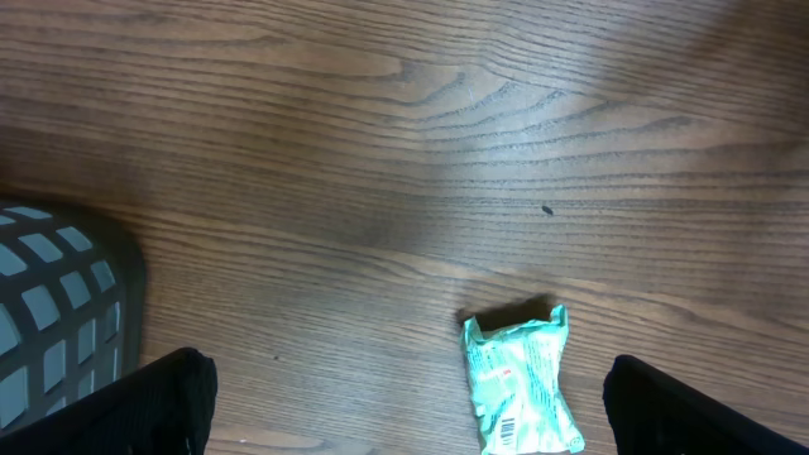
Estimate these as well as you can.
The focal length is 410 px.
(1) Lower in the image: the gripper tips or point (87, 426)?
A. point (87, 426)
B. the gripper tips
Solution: A
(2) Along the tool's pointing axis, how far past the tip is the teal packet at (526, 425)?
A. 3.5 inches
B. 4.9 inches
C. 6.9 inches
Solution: B
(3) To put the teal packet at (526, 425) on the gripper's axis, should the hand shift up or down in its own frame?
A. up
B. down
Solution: B
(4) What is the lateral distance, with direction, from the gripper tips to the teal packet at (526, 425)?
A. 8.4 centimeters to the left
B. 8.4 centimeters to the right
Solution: B
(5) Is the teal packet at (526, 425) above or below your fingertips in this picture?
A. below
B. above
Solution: A
